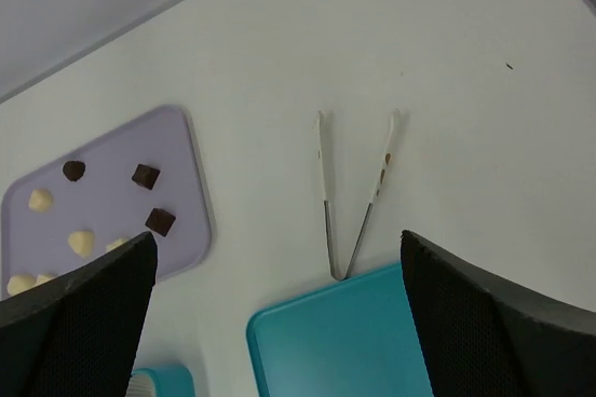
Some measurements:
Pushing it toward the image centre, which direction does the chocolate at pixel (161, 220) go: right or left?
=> Right
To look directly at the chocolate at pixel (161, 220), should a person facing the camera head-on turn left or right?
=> Right
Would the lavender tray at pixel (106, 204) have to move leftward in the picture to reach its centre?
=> No
